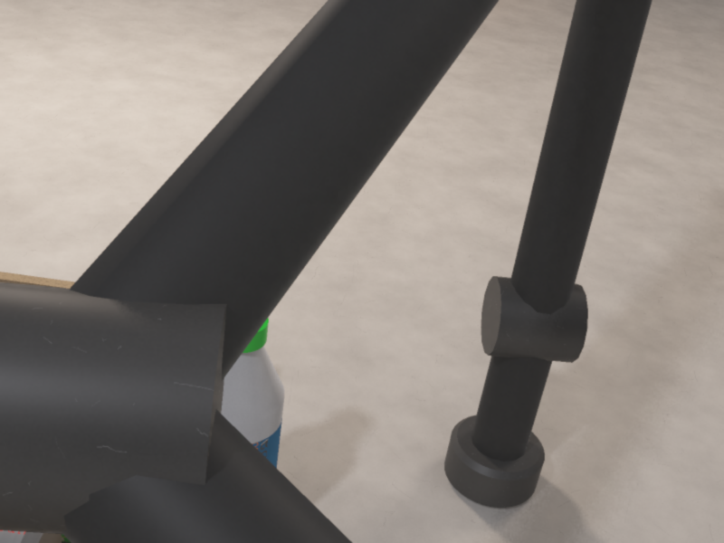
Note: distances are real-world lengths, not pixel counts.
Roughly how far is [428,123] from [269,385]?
2.620 ft

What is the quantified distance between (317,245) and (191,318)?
0.170 ft

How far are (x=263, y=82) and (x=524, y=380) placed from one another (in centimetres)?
42.1

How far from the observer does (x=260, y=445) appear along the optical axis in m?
0.546

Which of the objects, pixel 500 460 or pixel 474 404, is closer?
pixel 500 460

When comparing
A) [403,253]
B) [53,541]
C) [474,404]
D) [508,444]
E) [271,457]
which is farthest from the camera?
[403,253]

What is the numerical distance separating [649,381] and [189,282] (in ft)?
2.278

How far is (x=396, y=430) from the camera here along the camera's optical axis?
2.377 ft

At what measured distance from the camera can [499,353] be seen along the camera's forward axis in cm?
60.6

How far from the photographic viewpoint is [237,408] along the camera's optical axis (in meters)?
0.528

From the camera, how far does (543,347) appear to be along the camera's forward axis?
1.965ft

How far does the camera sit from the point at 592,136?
0.536m

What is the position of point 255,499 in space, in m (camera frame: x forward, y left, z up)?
(0.186, 0.021, -0.046)

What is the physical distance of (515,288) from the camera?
23.54 inches

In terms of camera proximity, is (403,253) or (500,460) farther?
(403,253)

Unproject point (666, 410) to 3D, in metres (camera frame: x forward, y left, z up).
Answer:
(0.792, -0.261, -0.119)

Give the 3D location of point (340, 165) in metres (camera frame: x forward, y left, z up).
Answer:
(0.234, 0.005, 0.027)

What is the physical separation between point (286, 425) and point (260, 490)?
0.531 meters

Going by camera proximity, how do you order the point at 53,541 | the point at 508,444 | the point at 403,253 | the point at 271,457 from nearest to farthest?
the point at 53,541 → the point at 271,457 → the point at 508,444 → the point at 403,253

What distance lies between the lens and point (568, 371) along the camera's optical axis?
2.696ft

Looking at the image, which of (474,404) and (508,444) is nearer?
(508,444)

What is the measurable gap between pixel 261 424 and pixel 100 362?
0.361m

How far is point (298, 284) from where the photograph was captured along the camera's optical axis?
0.885 metres
